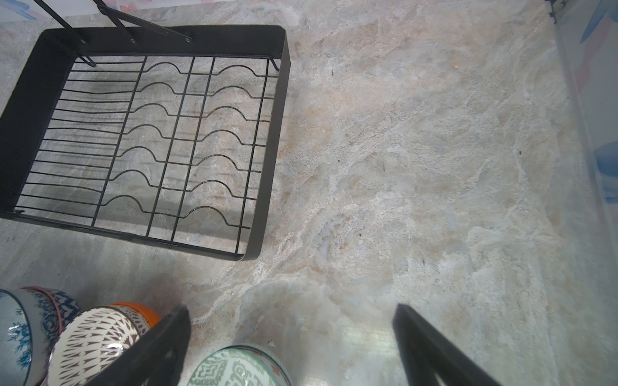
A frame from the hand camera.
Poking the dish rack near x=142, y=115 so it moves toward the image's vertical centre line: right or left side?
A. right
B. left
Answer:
B.
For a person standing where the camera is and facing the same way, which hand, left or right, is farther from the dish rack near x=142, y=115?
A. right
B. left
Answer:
A.
